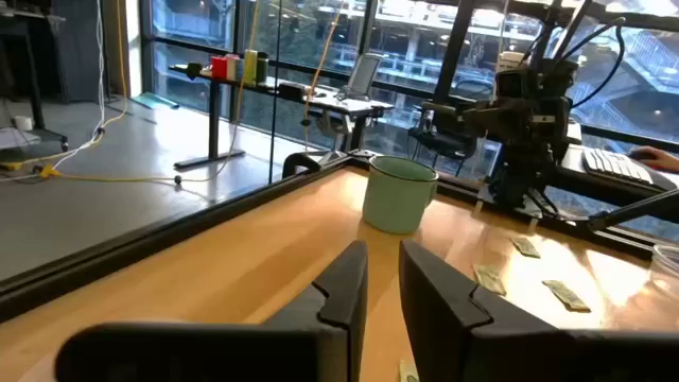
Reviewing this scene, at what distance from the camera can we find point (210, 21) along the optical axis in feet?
12.920

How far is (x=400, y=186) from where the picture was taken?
505mm

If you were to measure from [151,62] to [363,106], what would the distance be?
3468mm

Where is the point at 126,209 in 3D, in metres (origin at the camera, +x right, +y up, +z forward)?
(-1.362, -0.095, 2.149)

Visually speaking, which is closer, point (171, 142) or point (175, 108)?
point (171, 142)

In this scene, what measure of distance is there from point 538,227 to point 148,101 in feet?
16.403

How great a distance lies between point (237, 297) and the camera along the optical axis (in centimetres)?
35.0

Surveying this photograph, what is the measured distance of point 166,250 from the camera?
0.399 meters

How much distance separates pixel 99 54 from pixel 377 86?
134.40 inches

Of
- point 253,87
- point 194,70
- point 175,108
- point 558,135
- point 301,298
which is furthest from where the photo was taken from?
point 175,108

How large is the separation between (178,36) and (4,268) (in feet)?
11.585

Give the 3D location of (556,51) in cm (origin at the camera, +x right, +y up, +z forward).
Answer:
(38.0, 25.4, 60.4)

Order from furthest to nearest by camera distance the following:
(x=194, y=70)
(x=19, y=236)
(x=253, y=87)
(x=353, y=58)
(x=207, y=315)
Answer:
(x=353, y=58) > (x=194, y=70) > (x=253, y=87) > (x=19, y=236) > (x=207, y=315)

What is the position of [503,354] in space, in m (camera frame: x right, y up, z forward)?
(0.021, -0.021, 0.045)

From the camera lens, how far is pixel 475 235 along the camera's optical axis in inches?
23.36

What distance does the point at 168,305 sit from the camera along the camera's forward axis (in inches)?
12.69

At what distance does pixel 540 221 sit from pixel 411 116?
8.979 feet

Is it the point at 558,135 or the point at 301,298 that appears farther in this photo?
the point at 558,135

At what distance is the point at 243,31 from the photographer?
12.335 feet

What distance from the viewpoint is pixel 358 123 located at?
2.622m

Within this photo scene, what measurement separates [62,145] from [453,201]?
3.366 meters

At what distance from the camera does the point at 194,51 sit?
414.5 centimetres

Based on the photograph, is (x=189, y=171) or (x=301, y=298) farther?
(x=189, y=171)
